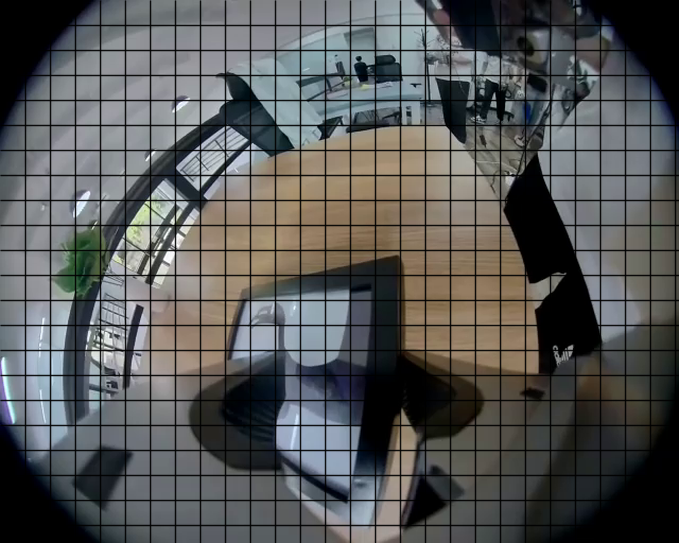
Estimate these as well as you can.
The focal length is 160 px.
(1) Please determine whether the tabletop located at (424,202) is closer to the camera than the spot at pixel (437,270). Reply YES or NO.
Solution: NO.
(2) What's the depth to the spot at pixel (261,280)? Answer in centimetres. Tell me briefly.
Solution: Approximately 22.4cm.
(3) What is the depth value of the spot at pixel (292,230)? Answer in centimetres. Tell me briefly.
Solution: 24.9cm or so.
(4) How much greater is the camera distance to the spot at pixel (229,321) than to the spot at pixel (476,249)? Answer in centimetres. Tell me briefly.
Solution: Just about 5.9cm.
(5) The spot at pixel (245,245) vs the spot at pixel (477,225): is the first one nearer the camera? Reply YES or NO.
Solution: NO.
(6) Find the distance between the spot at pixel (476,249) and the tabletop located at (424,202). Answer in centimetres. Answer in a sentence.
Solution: They're about 9.5cm apart.
